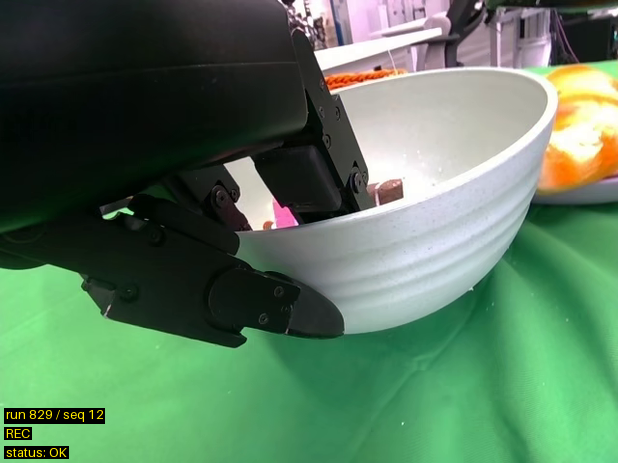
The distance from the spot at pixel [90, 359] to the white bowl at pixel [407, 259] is 21cm.
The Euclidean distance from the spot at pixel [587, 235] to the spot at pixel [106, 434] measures 28cm.
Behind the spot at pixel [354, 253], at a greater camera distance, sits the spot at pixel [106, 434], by 6cm.
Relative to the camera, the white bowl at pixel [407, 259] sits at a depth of 13cm.
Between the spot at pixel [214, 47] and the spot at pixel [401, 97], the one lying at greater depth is the spot at pixel [401, 97].
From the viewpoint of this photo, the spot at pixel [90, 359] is 23cm away.
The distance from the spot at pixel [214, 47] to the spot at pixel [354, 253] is 7cm.
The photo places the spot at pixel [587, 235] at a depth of 22cm.
